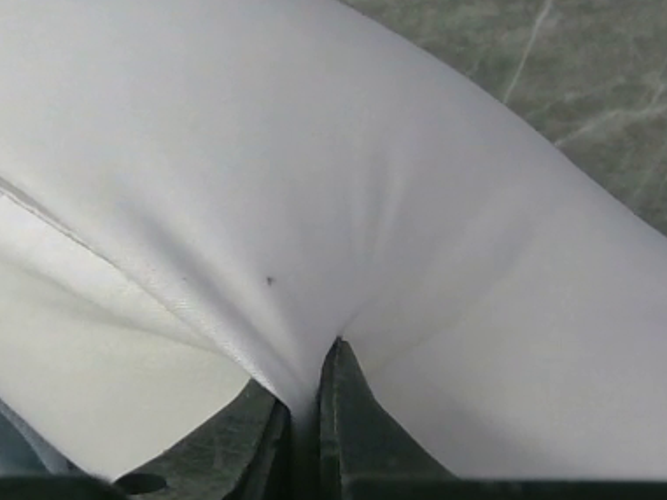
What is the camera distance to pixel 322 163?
0.581ft

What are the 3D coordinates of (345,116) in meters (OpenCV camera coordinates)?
(0.003, -0.036, 0.186)

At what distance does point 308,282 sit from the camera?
0.516 feet

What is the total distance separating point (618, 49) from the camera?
48.3 centimetres

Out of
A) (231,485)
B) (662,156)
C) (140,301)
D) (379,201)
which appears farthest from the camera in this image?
(662,156)

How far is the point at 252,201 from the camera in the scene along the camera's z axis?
0.165 metres

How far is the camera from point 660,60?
471mm

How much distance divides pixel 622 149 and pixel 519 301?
337mm

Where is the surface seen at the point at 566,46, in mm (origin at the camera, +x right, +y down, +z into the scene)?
(168, -147, 498)

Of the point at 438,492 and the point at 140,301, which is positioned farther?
the point at 140,301

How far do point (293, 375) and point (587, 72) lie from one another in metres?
0.440

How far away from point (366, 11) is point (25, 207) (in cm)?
45.0

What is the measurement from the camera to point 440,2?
1.780 feet

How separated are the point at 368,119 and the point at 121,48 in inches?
2.77

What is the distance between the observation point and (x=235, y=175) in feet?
0.555

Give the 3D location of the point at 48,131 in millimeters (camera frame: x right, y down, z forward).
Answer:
(-73, -30, 177)

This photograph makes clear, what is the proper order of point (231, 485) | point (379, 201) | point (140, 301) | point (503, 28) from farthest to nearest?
point (503, 28), point (379, 201), point (140, 301), point (231, 485)

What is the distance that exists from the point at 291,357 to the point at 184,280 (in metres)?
0.036

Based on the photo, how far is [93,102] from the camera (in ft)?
0.592

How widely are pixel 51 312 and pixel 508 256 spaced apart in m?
0.120

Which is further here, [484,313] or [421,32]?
[421,32]

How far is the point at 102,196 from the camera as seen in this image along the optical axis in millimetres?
165
